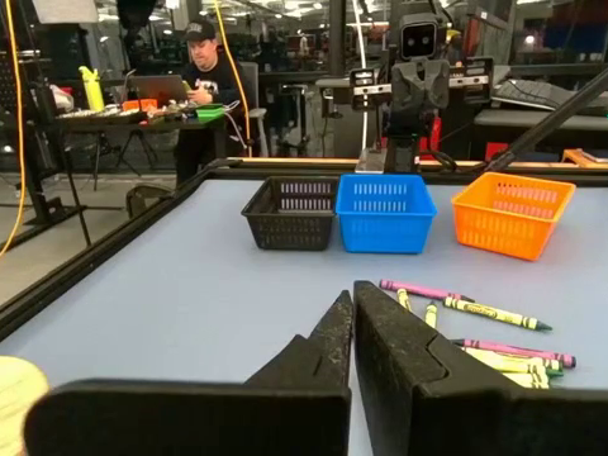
### Roughly how much farther back than the point at column 13, row 394 is the point at column 589, row 112? A rough figure will do.
0.7 metres.

### What distance separates the point at column 27, row 272 from the camera? A rough figure will do.
2.1 metres.

### What is the distance between the camera and the point at column 108, row 53? A rough figure will do.
3.5 metres.

### How far is the point at column 0, row 205 from where the picture was taken? A rough figure will do.
3.1 metres.

### i need the depth for the point at column 127, row 170
A rough figure will do.
3.8 metres.

